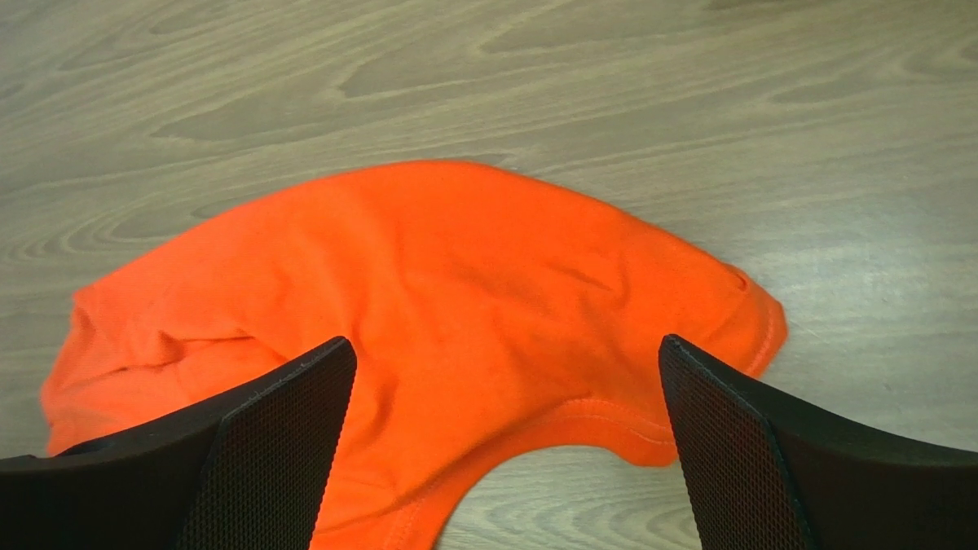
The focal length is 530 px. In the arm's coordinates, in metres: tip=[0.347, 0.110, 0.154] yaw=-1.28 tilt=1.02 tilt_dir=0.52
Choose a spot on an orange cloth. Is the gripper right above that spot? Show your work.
Orange cloth: pixel (505, 292)
Where the gripper would land: (599, 348)
Error right in the picture ≈ -0.047 m
Error up in the picture ≈ 0.030 m
Picture right, in the arm's axes = (cos(yaw), sin(yaw)) = (cos(-1.28), sin(-1.28)) = (0.287, -0.958)
Picture up, in the arm's axes = (-sin(yaw), cos(yaw)) = (0.958, 0.287)
Move = error right · picture right + error up · picture up = -0.047 · (0.287, -0.958) + 0.030 · (0.958, 0.287) = (0.015, 0.054) m
New position = tip + move = (0.347, 0.110) + (0.015, 0.054) = (0.362, 0.164) m
Length of the move = √(0.015² + 0.054²) = 0.056 m
Lined up (within 0.02 m)? 0.056 ≥ 0.02, so no
